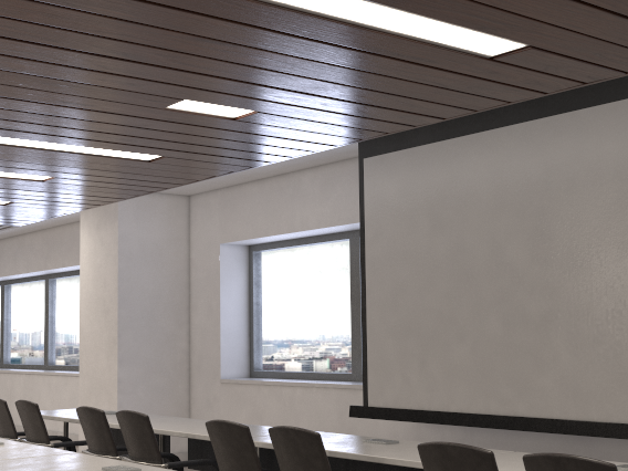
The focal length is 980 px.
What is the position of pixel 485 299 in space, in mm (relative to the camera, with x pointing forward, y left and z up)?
(6623, -1165, -431)

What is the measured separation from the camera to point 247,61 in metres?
4.03

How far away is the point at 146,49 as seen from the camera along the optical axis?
12.6ft

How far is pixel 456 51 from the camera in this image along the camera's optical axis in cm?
394

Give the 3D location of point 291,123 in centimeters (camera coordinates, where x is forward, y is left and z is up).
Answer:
(519, 12, 59)

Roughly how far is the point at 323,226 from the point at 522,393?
3.19 m

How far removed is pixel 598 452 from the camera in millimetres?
6595

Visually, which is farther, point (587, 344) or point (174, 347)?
point (174, 347)

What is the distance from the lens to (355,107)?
15.9ft

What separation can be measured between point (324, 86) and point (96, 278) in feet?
22.2

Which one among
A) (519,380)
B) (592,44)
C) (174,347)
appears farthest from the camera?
(174,347)

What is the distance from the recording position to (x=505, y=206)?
6.53m

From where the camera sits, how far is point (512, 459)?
4.32 metres

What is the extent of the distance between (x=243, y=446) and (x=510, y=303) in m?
2.45

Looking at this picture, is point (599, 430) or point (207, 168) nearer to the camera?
point (599, 430)

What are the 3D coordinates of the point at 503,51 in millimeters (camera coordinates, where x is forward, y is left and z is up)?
(3964, -766, 743)

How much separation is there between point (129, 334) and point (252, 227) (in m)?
1.77

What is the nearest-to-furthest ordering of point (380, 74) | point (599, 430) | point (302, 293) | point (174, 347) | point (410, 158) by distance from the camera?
point (380, 74) → point (599, 430) → point (410, 158) → point (302, 293) → point (174, 347)

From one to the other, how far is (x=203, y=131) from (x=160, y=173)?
1411 mm

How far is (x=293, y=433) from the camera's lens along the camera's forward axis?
4390 mm

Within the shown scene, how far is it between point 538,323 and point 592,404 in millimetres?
625

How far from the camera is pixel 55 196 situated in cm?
767

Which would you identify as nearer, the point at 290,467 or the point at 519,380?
the point at 290,467
